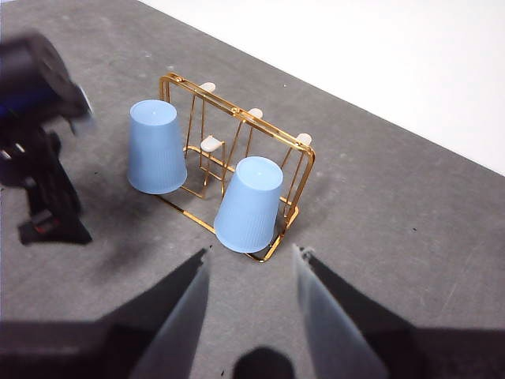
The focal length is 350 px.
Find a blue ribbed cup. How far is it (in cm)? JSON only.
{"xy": [156, 165], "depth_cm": 43.9}
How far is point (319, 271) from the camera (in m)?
0.11
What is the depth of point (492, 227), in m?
0.64
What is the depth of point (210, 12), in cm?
86.9
